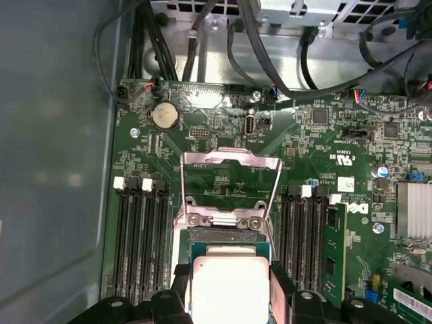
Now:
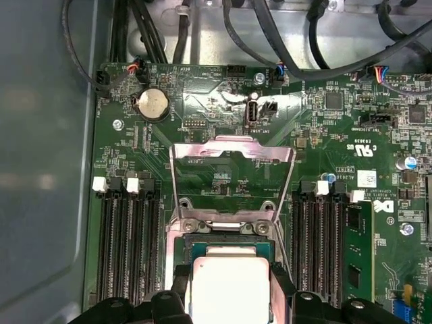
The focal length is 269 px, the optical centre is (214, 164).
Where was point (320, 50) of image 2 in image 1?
[310, 72]
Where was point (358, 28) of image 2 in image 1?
[343, 52]
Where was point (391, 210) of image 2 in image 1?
[366, 212]
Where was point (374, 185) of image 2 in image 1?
[352, 190]
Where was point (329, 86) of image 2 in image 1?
[316, 103]
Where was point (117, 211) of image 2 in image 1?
[132, 206]
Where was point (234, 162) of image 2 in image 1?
[233, 167]
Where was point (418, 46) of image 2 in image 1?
[392, 72]
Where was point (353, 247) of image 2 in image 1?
[330, 241]
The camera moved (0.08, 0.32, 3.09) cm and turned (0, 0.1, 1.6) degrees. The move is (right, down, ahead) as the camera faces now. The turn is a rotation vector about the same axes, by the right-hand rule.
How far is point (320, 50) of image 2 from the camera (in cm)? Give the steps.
Same point in image 1: (310, 72)
Lens distortion: small
With the camera's turn undone = (310, 72) rotated by (0, -0.1, -1.6) degrees = (307, 69)
Disparity in y = 69 - 50 = 19 px
Pixels from centre = 69 - 164 = -95 px
Depth = (focal length × move down - pixels from centre × move ahead) / disparity = (269 × 0.32 - (-95) × 3.09) / 19 = (86.08 - (-293.55)) / 19 = 379.63 / 19 = 20.0 cm
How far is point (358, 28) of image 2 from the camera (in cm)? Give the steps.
Same point in image 1: (343, 52)
Lens distortion: small
With the camera's turn undone = (343, 52) rotated by (0, -0.1, -1.6) degrees = (339, 49)
Disparity in y = 49 - 28 = 21 px
Pixels from centre = 49 - 164 = -115 px
Depth = (focal length × move down - pixels from centre × move ahead) / disparity = (269 × 0.32 - (-115) × 3.09) / 21 = (86.08 - (-355.35)) / 21 = 441.43 / 21 = 21.0 cm
